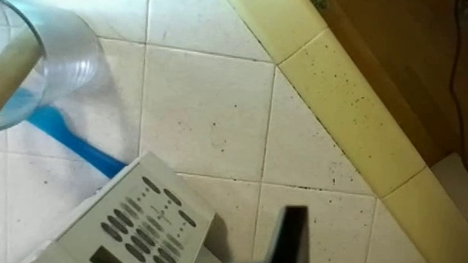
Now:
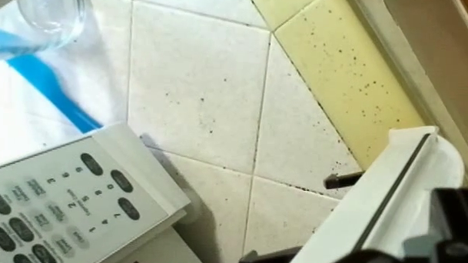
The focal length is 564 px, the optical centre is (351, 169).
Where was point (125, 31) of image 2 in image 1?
[136, 71]
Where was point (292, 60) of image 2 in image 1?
[294, 85]
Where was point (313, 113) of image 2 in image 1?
[312, 126]
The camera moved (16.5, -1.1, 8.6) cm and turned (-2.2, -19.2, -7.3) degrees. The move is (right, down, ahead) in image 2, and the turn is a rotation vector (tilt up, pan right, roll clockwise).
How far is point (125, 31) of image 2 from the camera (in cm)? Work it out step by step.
Same point in image 1: (136, 71)
Lens distortion: small
Without the rotation = (136, 71) rotated by (2.2, 19.2, 7.3) degrees = (348, 42)
Disparity in x = 348 - 125 = 223 px
Pixels from centre = 348 - 351 = -3 px
Depth = (focal length × move right - pixels from centre × move ahead) / disparity = (564 × 16.5 - (-3) × 8.6) / 223 = (9306 - (-25.8)) / 223 = 9331.8 / 223 = 41.8 cm
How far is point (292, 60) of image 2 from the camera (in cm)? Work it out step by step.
Same point in image 1: (294, 85)
Lens distortion: small
Without the rotation = (294, 85) rotated by (2.2, 19.2, 7.3) degrees = (499, 66)
Disparity in x = 499 - 292 = 207 px
Pixels from centre = 499 - 351 = 148 px
Depth = (focal length × move right - pixels from centre × move ahead) / disparity = (564 × 16.5 - 148 × 8.6) / 207 = (9306 - 1272.8) / 207 = 8033.2 / 207 = 38.8 cm
